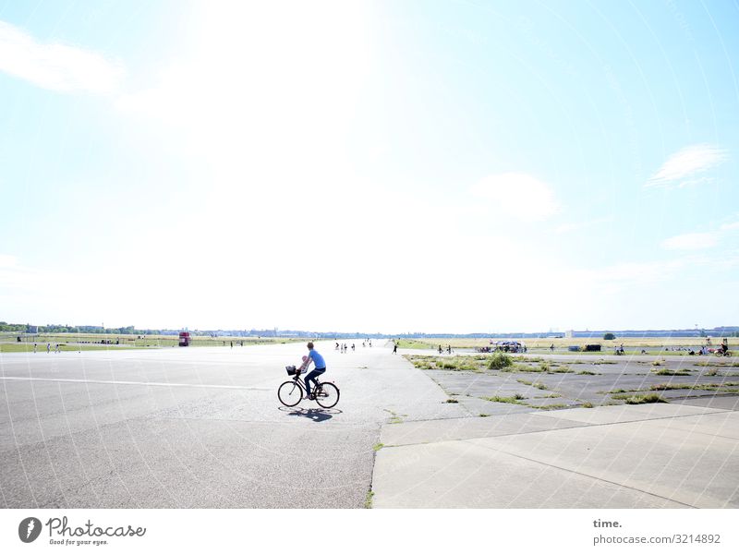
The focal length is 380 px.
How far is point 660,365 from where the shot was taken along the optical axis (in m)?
32.6

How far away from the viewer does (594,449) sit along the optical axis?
23.1 feet

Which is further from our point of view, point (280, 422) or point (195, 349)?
point (195, 349)

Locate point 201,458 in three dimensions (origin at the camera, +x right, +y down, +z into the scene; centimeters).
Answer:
(-287, 310, 655)

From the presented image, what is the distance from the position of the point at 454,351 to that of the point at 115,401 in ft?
214

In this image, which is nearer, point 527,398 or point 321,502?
point 321,502

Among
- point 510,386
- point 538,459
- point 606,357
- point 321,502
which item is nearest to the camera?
point 321,502

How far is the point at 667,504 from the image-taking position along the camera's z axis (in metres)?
4.68

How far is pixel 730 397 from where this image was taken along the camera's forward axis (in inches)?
554

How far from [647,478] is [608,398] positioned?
32.0 ft

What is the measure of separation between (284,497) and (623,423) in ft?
28.5

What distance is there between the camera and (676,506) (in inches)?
182

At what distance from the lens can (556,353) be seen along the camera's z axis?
58500 millimetres

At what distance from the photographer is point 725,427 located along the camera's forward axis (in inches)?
353

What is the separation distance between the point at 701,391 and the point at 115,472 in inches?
793

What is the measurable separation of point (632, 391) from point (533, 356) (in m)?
32.6

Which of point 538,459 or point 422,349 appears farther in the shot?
point 422,349

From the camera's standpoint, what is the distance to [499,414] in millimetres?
10812

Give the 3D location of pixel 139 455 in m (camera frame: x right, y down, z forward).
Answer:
(-4.03, 3.14, 6.72)

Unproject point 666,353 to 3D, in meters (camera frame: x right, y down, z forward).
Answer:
(42.66, 10.95, 55.03)

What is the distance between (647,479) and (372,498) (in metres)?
3.95

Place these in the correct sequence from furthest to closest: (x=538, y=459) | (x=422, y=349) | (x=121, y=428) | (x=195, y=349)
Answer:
(x=422, y=349) > (x=195, y=349) > (x=121, y=428) > (x=538, y=459)

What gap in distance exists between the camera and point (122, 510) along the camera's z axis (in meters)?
3.80
